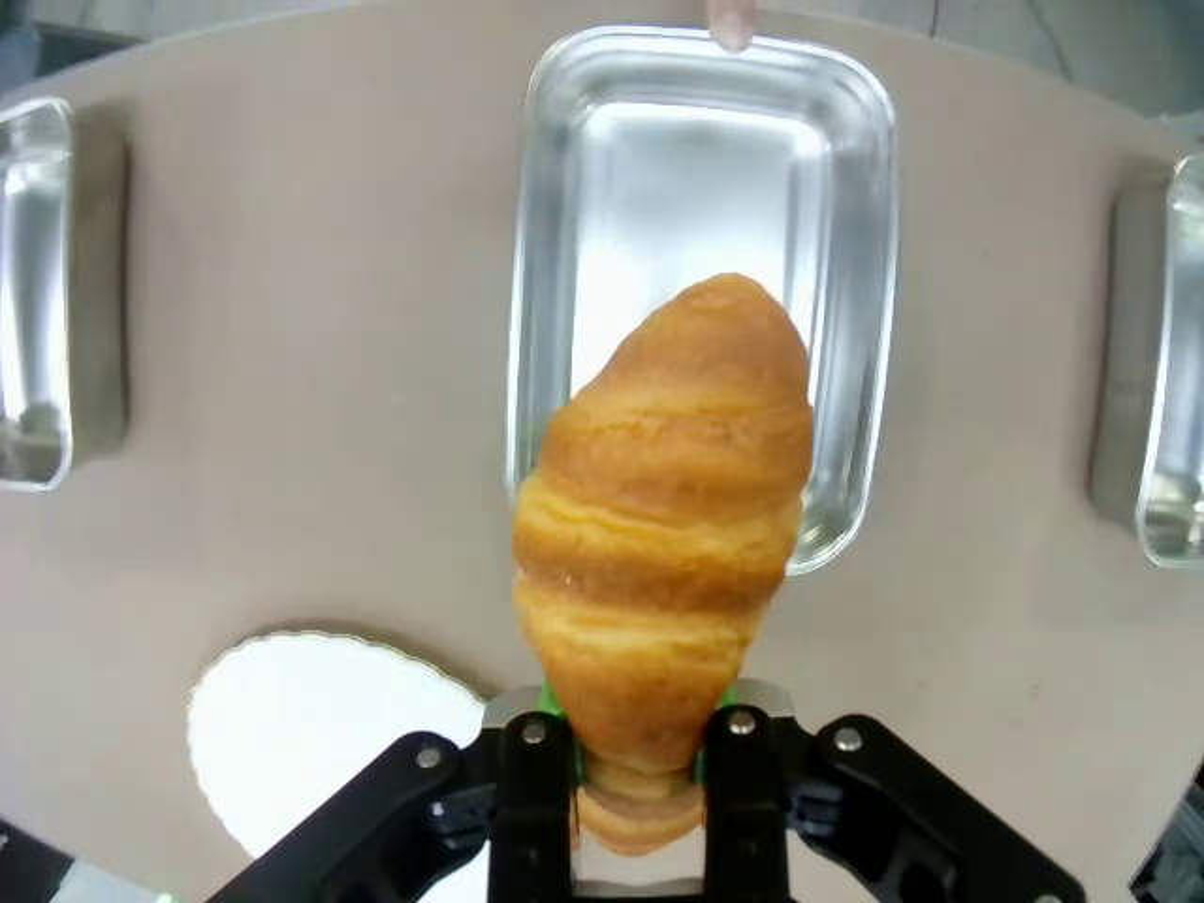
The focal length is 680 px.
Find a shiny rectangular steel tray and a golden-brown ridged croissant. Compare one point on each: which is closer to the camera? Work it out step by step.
Shiny rectangular steel tray: pixel (851, 283), depth ~ 24.0 cm
Golden-brown ridged croissant: pixel (663, 510), depth ~ 10.7 cm
Compare the depths: 10.7 < 24.0
Answer: golden-brown ridged croissant
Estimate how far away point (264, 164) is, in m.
0.263
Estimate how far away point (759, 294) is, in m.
0.112
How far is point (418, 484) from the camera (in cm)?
29.5
